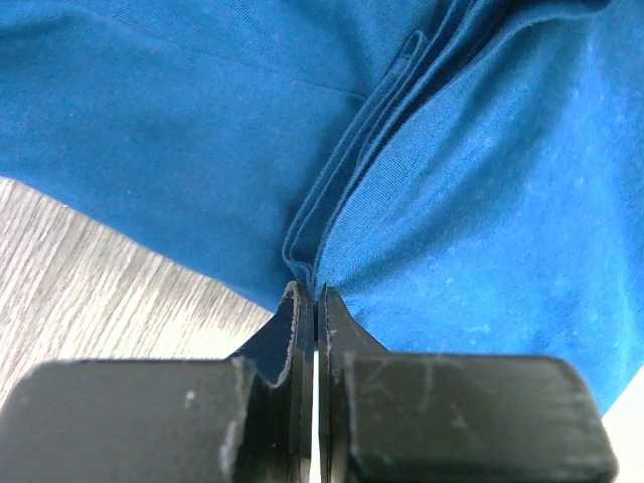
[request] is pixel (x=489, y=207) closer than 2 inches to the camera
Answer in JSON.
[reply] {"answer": false}
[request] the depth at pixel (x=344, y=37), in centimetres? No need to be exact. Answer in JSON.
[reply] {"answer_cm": 14}
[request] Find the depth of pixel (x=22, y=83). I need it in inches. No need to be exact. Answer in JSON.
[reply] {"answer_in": 5}
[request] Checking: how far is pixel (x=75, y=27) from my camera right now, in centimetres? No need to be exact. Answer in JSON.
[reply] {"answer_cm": 12}
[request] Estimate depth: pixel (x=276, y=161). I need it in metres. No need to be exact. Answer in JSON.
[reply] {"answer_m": 0.15}
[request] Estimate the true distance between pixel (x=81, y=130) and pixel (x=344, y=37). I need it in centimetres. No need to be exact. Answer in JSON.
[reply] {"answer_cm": 9}
